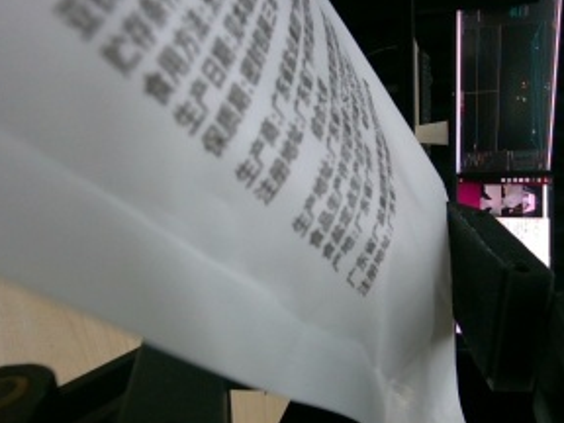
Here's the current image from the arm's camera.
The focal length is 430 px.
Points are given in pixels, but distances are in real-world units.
distance between the point at (435, 40) and the point at (504, 202):
1.2 m
the point at (504, 202) camera depth:
2.8 m
the point at (553, 161) depth (from camera):
2.7 m
estimated depth of the point at (467, 194):
2.9 m
range to the point at (484, 16):
2.6 m
the point at (510, 69) z-depth:
2.6 m
